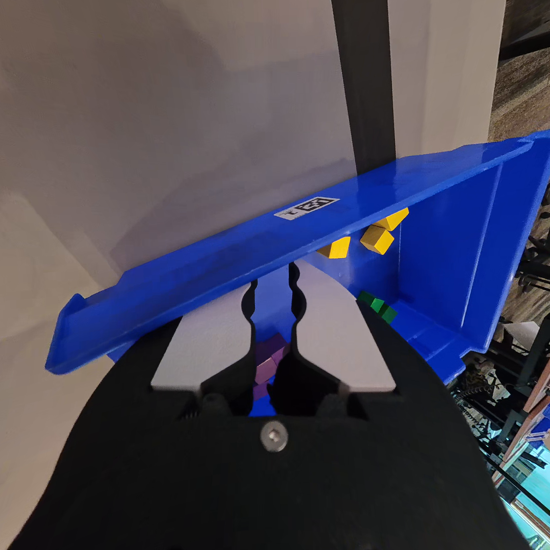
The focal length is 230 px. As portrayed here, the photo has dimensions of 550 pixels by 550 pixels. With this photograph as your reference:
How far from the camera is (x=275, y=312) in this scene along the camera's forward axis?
0.229 meters

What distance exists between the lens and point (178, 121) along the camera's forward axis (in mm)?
140

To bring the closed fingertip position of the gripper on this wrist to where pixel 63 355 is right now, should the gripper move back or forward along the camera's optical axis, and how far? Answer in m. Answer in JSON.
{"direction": "back", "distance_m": 0.072}

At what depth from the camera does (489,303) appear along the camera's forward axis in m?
0.213

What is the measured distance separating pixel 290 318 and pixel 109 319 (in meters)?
0.177

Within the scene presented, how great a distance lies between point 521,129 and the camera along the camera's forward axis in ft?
4.962

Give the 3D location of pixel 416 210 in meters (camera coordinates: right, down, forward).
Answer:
(0.145, -0.065, 0.236)

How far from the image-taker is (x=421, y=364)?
0.069 metres

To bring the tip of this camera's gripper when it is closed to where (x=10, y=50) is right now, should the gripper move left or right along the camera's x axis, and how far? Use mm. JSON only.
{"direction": "left", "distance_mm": 118}

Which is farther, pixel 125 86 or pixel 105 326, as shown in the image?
pixel 125 86

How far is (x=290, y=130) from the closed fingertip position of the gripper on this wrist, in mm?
102

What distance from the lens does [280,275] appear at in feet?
0.703

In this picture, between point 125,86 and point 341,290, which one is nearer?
point 341,290

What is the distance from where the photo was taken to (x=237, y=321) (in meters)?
0.083

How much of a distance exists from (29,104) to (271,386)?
0.258 m

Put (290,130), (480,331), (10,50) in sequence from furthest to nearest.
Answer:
1. (480,331)
2. (290,130)
3. (10,50)

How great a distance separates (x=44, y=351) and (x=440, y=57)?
38.6 centimetres

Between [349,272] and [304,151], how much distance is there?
0.435 feet

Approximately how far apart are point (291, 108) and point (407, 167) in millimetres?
95

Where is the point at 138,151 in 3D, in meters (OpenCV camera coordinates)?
(-0.081, -0.073, 0.137)

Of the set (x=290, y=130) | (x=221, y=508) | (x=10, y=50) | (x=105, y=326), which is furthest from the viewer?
(x=290, y=130)

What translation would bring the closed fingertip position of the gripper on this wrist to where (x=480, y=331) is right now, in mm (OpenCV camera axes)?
(208, 65, 89)

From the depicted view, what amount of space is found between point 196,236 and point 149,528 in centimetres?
15.4

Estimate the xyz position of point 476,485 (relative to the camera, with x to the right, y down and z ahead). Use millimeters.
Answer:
(40, 42, 46)

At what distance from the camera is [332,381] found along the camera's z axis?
0.212 ft

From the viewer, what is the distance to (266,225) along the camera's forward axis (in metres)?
0.146

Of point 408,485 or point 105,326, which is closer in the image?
point 408,485
